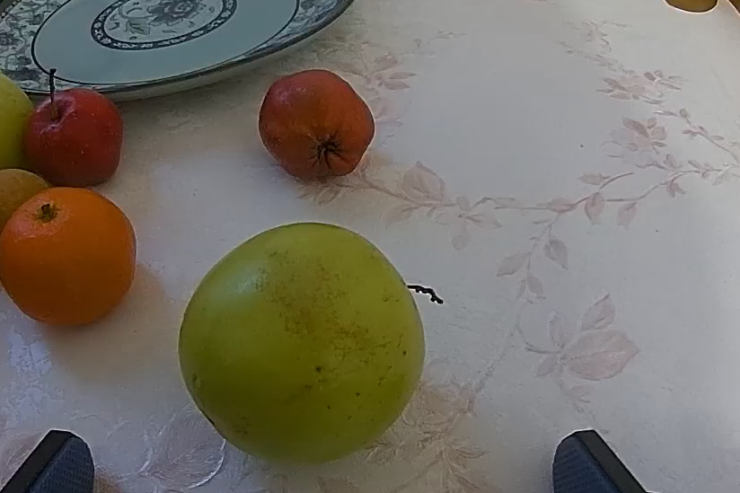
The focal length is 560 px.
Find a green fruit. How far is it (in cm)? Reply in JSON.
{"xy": [301, 338], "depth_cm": 9.0}
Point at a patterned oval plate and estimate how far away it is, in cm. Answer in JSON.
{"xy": [171, 9], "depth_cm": 22.7}
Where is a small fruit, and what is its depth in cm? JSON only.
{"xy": [66, 248], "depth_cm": 11.5}
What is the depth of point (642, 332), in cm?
13.0
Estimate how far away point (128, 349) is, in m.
0.128
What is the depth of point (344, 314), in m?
0.092
